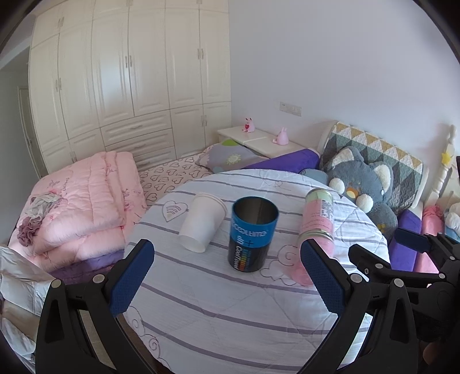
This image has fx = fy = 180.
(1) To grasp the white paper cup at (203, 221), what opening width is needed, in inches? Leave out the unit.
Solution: 2.3
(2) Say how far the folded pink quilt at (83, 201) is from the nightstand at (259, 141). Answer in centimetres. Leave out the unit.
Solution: 136.9
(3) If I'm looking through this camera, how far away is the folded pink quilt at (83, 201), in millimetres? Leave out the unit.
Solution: 676
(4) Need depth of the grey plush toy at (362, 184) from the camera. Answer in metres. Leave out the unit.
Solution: 0.675
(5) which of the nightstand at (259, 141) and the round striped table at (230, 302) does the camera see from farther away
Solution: nightstand
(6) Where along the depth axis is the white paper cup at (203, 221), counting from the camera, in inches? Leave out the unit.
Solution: 11.5
